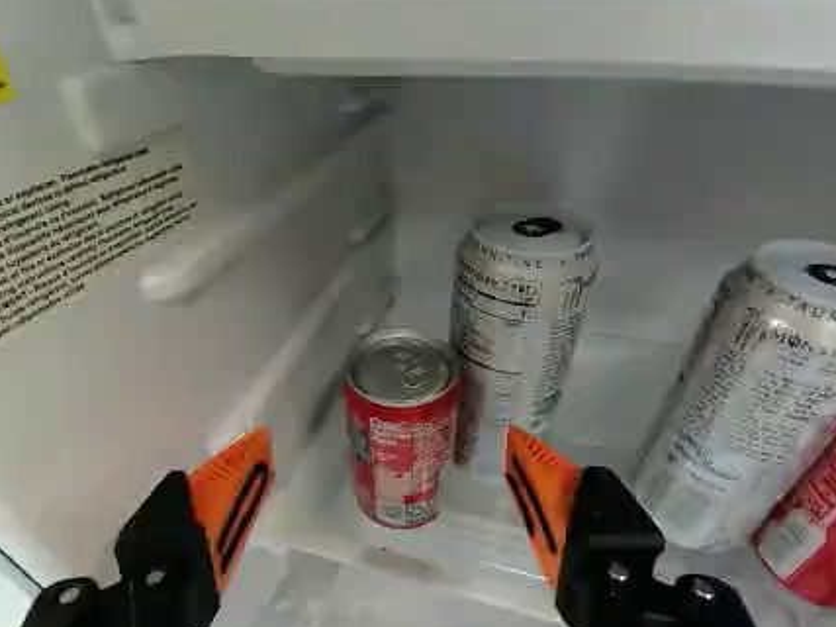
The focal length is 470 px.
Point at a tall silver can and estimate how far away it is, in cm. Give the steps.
Pixel: (519, 330)
Edges: (452, 339), (572, 354)
Apparent size = √((572 - 452)² + (354 - 339)²) = 121 px
Real size ≈ 5.9 cm
Depth = focal length × real size / apparent size = 470 × 5.9 / 121 = 22.9 cm
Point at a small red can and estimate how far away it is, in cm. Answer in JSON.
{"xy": [402, 439], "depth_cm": 22.0}
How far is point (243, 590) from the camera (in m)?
0.283
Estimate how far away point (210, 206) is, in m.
0.185
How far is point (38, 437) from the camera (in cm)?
13.3
